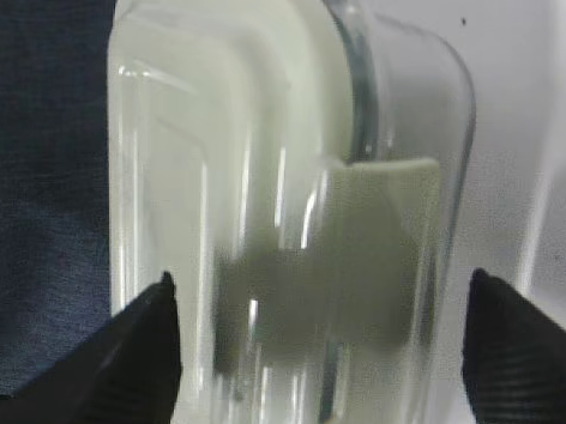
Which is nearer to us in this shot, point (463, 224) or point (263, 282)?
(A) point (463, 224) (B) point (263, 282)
B
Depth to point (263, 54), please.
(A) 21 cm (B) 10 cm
B
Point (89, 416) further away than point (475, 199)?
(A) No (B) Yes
A
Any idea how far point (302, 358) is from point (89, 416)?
4 cm
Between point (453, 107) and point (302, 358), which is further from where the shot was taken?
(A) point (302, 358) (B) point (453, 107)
B
